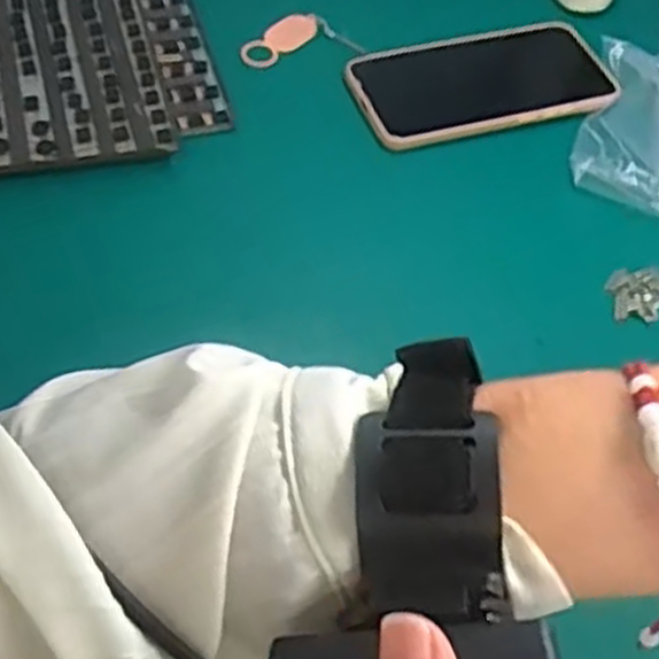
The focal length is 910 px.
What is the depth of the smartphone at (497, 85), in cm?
57.4
